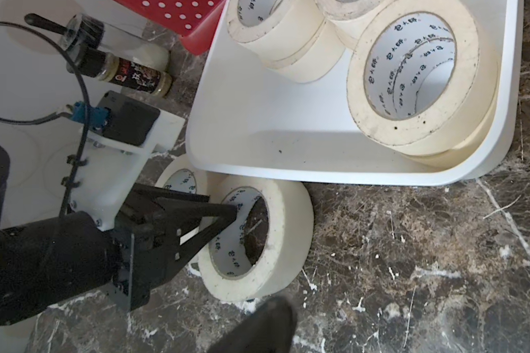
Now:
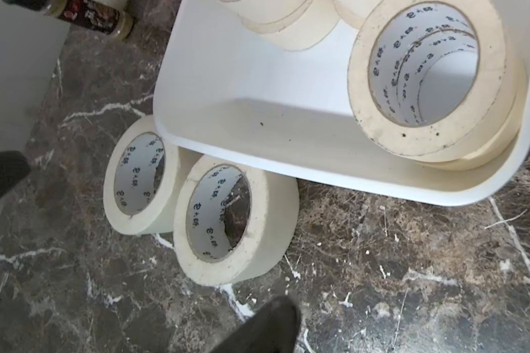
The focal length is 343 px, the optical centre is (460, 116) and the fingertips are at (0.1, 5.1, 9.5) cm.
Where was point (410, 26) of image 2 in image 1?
[399, 38]
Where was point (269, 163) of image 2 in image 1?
[281, 172]
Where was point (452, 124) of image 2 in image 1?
[436, 111]
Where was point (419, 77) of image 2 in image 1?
[414, 87]
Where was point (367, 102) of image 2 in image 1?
[363, 105]
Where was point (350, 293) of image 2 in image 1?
[362, 298]
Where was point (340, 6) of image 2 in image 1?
[341, 33]
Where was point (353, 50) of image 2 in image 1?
[351, 63]
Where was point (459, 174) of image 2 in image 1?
[450, 163]
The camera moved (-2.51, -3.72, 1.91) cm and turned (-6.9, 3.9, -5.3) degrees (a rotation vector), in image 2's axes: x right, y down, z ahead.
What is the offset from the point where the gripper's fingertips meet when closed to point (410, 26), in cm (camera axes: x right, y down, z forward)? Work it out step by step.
In image 1: (399, 38)
Lens distortion: small
Corrected for the turn = (399, 38) rotated by (6.9, -3.9, 5.3) degrees = (382, -15)
Disparity in y = -15 − 26 = -41 px
Pixels from centre = -15 − 116 = -131 px
Depth = (focal length × move down − pixels from centre × move ahead) / disparity = (343 × (-3.72) − (-131) × 1.91) / (-41) = (-1275.96 − (-250.21)) / (-41) = -1025.75 / (-41) = 25.0 cm
Right of the camera ≈ -3.7 cm
Down from the camera ≈ -6.2 cm
Offset = (right, down, depth) − fingertips = (-3.7, -6.2, 25.0) − (0.1, 5.1, 9.5) = (-3.8, -11.3, 15.5) cm
Would the fingertips close on that exact spot? no
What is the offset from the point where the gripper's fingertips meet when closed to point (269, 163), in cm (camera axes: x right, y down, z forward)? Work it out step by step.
In image 1: (281, 172)
Lens distortion: small
Corrected for the turn = (281, 172) rotated by (6.9, -3.9, 5.3) degrees = (249, 113)
Disparity in y = 113 − 163 = -50 px
Pixels from centre = 113 − 116 = -3 px
Depth = (focal length × move down − pixels from centre × move ahead) / disparity = (343 × (-3.72) − (-3) × 1.91) / (-50) = (-1275.96 − (-5.73)) / (-50) = -1270.23 / (-50) = 25.4 cm
Right of the camera ≈ -14.2 cm
Down from the camera ≈ 3.3 cm
Offset = (right, down, depth) − fingertips = (-14.2, 3.3, 25.4) − (0.1, 5.1, 9.5) = (-14.3, -1.8, 15.9) cm
Would the fingertips close on that exact spot? no
